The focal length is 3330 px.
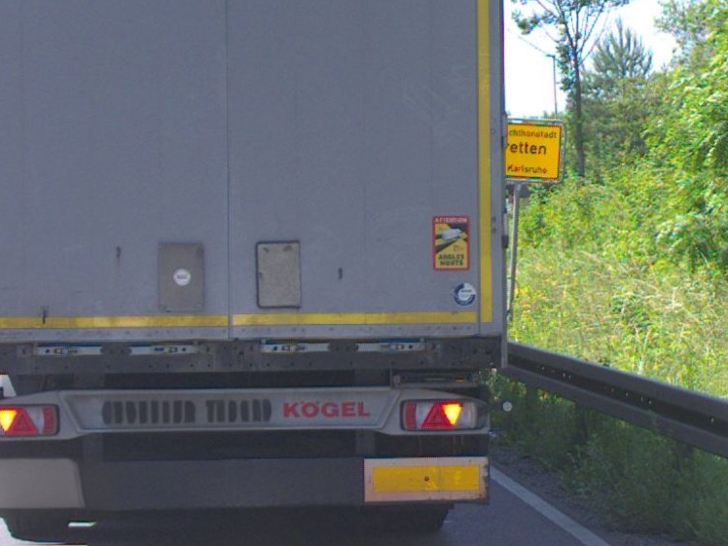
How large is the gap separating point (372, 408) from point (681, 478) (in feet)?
12.6

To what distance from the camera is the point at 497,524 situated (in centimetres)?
1862

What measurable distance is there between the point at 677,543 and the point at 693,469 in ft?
2.10

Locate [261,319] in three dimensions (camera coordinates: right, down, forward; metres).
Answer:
(-0.46, 0.21, 15.10)

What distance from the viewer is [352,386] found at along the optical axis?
62.0 feet

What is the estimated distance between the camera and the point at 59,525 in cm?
1782

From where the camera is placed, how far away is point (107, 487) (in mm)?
15171

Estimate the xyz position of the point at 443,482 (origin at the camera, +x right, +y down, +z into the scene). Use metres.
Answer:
(0.36, 0.95, 15.28)

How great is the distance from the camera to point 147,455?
53.0 feet

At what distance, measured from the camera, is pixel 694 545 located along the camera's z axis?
1768 centimetres

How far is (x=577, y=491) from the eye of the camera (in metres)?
21.0

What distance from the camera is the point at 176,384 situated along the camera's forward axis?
734 inches

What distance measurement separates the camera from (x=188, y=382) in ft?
60.9

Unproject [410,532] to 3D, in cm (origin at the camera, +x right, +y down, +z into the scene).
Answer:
(25, 139, 1795)
